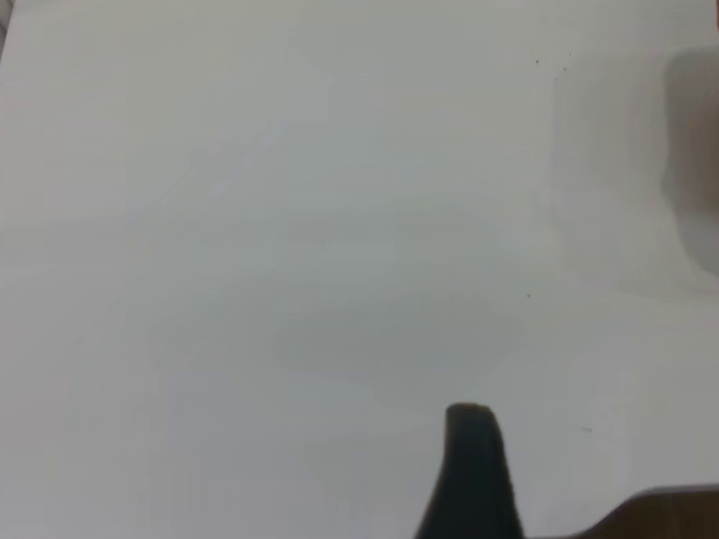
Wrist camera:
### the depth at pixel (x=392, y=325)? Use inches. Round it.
Its depth is about 20 inches.

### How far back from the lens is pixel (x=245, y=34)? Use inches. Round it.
Close to 25 inches.

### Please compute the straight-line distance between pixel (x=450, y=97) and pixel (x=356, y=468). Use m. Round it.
Approximately 0.29 meters.

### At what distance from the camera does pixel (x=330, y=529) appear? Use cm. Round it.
Around 46 centimeters.

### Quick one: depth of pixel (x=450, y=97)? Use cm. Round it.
Around 60 centimeters.

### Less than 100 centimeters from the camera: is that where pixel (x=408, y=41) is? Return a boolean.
true

